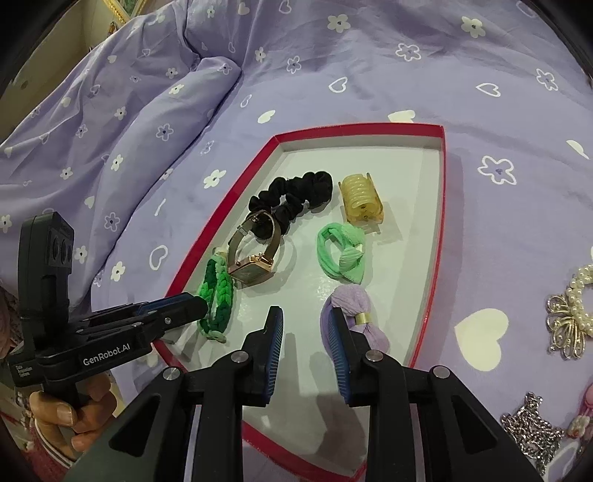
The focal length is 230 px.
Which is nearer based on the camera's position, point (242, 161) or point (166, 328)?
point (166, 328)

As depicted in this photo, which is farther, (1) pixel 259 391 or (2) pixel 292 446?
(2) pixel 292 446

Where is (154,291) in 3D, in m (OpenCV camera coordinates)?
(-0.188, 0.049, 0.245)

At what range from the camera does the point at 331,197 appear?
0.207 metres

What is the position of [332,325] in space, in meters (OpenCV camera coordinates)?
(0.016, 0.036, 0.109)

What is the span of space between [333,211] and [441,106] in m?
0.206

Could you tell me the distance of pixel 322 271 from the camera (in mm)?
172

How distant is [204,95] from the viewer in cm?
44.7

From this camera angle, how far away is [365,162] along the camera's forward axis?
21.4 centimetres

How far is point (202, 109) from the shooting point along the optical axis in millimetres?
461

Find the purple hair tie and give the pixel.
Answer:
(352,312)

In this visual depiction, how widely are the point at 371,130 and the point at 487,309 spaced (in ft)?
0.666

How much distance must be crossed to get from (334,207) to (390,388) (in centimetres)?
16.3

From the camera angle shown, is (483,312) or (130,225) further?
(130,225)

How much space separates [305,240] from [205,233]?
109 millimetres

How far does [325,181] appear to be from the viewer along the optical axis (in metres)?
0.202

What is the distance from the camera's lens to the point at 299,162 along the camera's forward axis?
0.260m

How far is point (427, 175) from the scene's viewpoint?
6.87 inches
